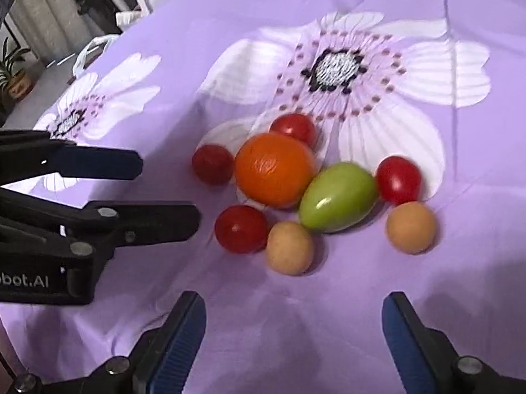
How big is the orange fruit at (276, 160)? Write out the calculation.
Real span ≈ 4.0 cm
Edge pixels: (257, 201), (289, 136)
Span in the image = √((289 - 257)² + (201 - 136)²) = 72 px
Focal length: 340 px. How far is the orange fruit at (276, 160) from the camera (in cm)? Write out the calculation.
Distance = focal length × real span / span in the image = 340 × 4.0 / 72 = 18.9 cm
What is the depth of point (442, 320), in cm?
13.9
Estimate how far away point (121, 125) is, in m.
0.277
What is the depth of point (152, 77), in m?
0.331
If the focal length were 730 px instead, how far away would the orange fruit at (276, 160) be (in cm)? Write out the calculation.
Distance = focal length × real span / span in the image = 730 × 4.0 / 72 = 40.6 cm
